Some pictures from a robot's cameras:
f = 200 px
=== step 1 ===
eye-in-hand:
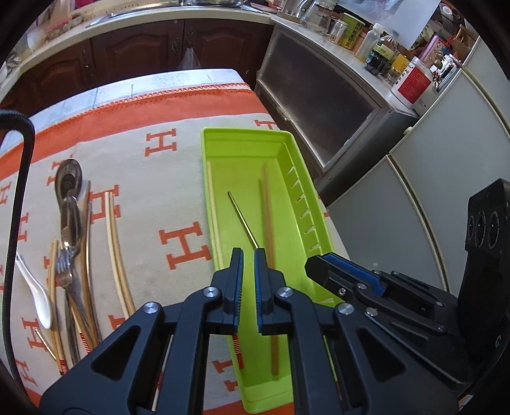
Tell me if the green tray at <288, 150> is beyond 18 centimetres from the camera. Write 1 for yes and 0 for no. 1
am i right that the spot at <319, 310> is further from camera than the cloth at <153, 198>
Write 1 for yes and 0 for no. 0
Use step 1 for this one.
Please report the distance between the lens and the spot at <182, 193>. The scene depth at the spot at <182, 193> is 22.3 centimetres.
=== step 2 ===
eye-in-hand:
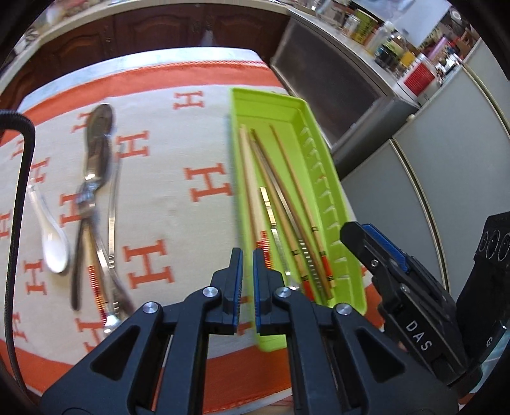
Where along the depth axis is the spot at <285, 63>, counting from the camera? The range from the camera to the spot at <285, 63> is 73.2 centimetres.
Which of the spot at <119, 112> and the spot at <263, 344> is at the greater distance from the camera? Looking at the spot at <119, 112> and the spot at <263, 344>, the one further back is the spot at <119, 112>.
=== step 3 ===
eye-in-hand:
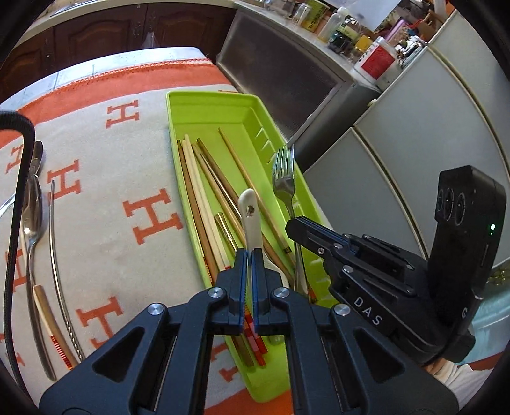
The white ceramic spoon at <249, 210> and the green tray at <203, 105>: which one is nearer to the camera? Between the green tray at <203, 105> and the white ceramic spoon at <249, 210>, the nearer to the camera turns out to be the white ceramic spoon.
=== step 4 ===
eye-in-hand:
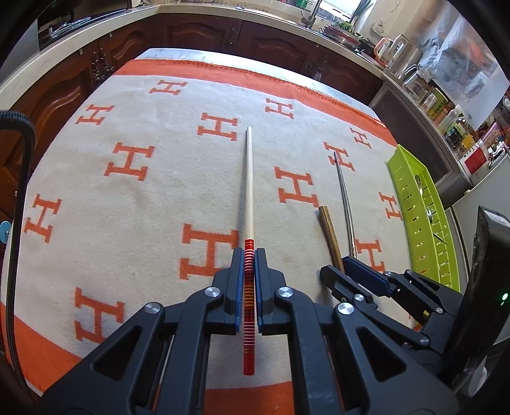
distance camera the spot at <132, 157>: In this image, the depth of the spot at <132, 157> is roughly 16.8 centimetres.
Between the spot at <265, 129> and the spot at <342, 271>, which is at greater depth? Between the spot at <265, 129> and the spot at <342, 271>, the one lying at greater depth is the spot at <265, 129>.
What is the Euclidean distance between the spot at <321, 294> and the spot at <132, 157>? The spot at <321, 294> and the spot at <132, 157> are 22.1 centimetres apart.
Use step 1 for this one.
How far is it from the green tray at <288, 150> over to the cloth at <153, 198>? As the crow flies, the green tray at <288, 150> to the cloth at <153, 198> is 18.3 centimetres.
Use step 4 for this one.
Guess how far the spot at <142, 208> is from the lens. The z-distance from the camera to the spot at <142, 208> is 14.7 centimetres.
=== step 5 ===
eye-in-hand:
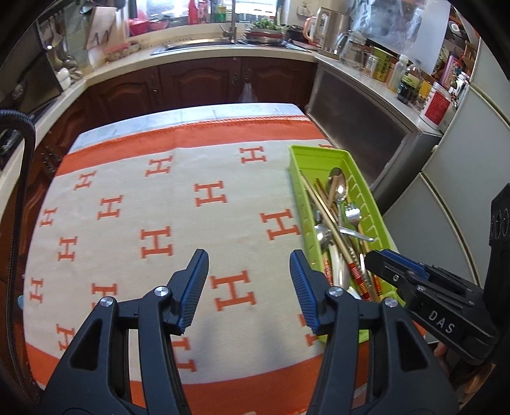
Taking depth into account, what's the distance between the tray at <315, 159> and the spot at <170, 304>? The distance from the tray at <315, 159> to the spot at <170, 304> is 32.9 centimetres.
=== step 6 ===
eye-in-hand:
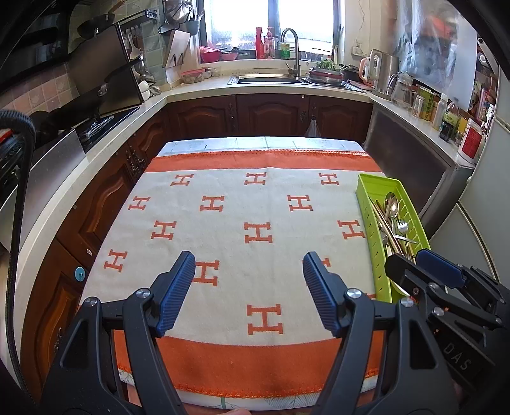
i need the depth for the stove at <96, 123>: The range from the camera to the stove at <96, 123> is 57.6 centimetres.
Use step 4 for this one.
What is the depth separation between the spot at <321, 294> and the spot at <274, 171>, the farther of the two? The range offset of the spot at <274, 171> beyond the spot at <321, 294> is 5.8 centimetres.
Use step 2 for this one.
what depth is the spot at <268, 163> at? The spot at <268, 163> appears at a camera distance of 24.8 centimetres.
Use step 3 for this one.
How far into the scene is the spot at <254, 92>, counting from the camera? The spot at <254, 92> appears at a camera distance of 67.4 centimetres.
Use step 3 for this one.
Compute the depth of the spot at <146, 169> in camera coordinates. The photo places the spot at <146, 169> at a depth of 18.2 centimetres.
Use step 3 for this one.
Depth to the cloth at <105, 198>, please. The estimated depth of the cloth at <105, 198> from the camera is 15.2 centimetres.
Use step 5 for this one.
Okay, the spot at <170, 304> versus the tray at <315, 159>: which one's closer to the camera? In the depth comparison of the spot at <170, 304> and the tray at <315, 159>, the closer one is the spot at <170, 304>.
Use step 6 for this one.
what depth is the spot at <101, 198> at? The depth of the spot at <101, 198> is 44.1 centimetres.
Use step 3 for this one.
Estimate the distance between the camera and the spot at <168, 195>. The camera is separated from the spot at <168, 195> by 18.0 centimetres.
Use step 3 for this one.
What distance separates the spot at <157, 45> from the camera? Looking through the camera, the spot at <157, 45> is about 54.9 centimetres away.
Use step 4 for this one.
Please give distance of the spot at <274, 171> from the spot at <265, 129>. The distance from the spot at <274, 171> to the spot at <265, 129> is 7.2 centimetres.
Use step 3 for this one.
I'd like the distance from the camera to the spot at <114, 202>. The scene depth at the spot at <114, 202> is 15.5 centimetres.
